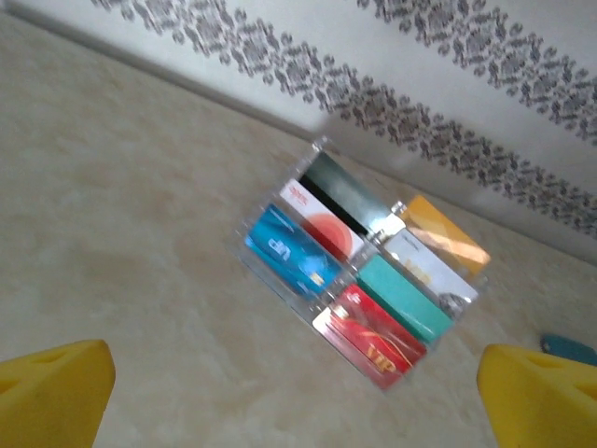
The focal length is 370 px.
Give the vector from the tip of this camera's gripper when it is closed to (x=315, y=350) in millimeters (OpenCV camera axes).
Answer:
(19, 73, 224)

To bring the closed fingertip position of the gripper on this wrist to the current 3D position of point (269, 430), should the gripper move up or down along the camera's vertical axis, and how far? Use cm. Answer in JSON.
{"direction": "down", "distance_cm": 11.1}

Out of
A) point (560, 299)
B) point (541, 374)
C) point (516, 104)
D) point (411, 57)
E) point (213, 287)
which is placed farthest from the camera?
point (560, 299)

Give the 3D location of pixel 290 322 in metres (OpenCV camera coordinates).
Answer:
(-0.002, 0.084, 0.323)

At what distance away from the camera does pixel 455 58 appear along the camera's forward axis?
1.498 ft

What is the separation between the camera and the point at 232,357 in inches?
11.08

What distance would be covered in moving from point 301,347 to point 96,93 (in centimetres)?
33.5

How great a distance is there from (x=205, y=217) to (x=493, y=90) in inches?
16.34

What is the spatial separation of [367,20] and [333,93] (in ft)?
0.320

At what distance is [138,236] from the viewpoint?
30.8cm

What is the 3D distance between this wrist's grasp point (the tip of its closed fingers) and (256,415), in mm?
199

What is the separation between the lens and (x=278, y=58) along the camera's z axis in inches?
18.09

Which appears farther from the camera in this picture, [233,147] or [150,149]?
[233,147]

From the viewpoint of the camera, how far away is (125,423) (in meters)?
0.225

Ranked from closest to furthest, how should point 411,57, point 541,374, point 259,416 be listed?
point 541,374
point 259,416
point 411,57

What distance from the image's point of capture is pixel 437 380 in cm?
35.9

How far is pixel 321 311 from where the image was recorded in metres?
0.331

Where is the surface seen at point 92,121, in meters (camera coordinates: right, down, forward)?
(-0.198, -0.104, 0.361)

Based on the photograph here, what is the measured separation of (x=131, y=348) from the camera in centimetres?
25.3

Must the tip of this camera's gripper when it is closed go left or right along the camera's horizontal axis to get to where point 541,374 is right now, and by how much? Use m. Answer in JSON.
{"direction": "right", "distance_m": 0.049}

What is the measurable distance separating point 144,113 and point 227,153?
99mm

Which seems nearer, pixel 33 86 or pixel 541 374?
pixel 541 374

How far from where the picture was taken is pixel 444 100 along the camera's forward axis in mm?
499

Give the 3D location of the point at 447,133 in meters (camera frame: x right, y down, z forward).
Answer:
(0.227, -0.137, 0.536)

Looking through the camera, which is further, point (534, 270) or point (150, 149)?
point (534, 270)

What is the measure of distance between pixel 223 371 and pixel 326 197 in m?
0.168

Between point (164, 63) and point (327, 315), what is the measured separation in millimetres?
372
